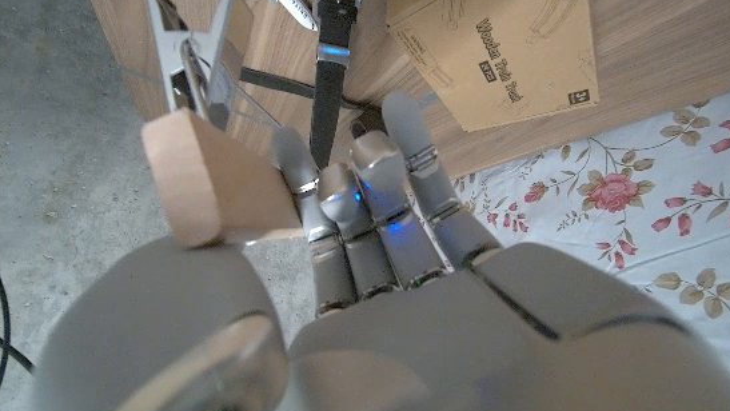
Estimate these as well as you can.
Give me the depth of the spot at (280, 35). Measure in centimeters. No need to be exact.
40
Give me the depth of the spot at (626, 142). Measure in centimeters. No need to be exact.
49
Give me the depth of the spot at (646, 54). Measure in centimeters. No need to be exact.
36
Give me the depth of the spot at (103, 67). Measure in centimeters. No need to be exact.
69
